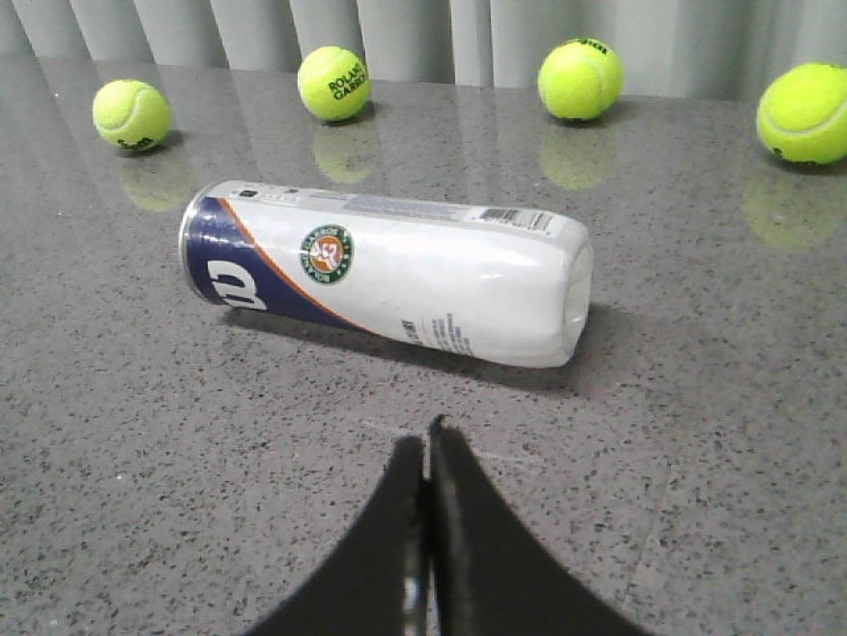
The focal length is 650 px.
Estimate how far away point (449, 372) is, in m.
0.322
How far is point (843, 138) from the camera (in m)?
0.424
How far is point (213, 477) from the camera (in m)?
0.285
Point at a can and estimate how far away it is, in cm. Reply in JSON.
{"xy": [478, 281], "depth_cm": 28.3}
